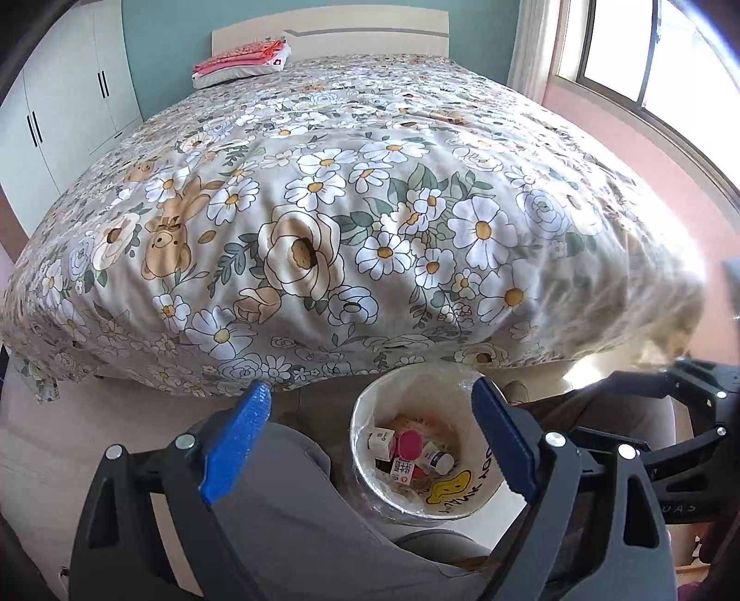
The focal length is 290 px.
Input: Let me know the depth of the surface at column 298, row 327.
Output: 282 millimetres
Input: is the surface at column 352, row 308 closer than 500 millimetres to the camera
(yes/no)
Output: yes
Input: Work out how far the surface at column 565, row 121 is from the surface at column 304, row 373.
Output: 994 millimetres
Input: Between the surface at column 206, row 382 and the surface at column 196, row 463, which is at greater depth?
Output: the surface at column 206, row 382
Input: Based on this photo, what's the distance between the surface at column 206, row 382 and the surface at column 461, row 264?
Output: 367 millimetres
